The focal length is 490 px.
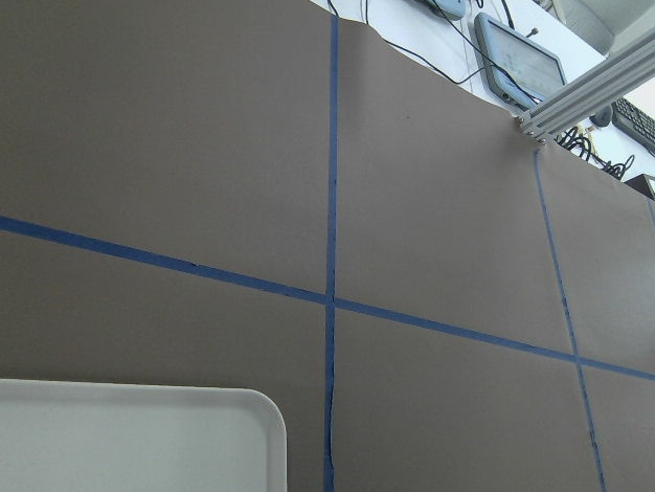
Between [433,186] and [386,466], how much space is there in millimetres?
341

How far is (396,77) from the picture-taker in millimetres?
664

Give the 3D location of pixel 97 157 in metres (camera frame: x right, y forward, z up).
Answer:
(-0.184, 0.389, 0.071)

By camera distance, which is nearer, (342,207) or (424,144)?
(342,207)

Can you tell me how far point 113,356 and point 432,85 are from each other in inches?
22.46

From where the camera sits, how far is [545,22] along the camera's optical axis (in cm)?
136.3

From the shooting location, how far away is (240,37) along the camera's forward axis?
0.527 metres

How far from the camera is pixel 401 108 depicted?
645 mm

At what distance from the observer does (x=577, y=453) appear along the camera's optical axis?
584mm

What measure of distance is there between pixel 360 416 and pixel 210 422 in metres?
0.140

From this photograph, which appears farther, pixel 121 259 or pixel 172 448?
pixel 121 259

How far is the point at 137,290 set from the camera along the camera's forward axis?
36.8cm

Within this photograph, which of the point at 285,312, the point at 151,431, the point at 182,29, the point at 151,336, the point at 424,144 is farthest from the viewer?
the point at 424,144

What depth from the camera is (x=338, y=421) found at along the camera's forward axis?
42.1 centimetres

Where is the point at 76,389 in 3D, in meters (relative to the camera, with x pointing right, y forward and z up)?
(-0.164, 0.317, -0.094)

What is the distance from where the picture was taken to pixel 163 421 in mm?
342

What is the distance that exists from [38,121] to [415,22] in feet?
2.604

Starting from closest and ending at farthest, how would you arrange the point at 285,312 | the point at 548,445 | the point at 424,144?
the point at 285,312 < the point at 548,445 < the point at 424,144

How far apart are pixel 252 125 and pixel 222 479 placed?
1.062 ft

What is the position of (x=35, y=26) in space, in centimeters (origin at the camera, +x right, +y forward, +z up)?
(-24.2, 40.0, 18.1)

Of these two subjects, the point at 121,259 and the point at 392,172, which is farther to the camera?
the point at 392,172

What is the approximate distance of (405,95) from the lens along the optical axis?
66.1 centimetres

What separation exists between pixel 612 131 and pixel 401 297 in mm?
1155
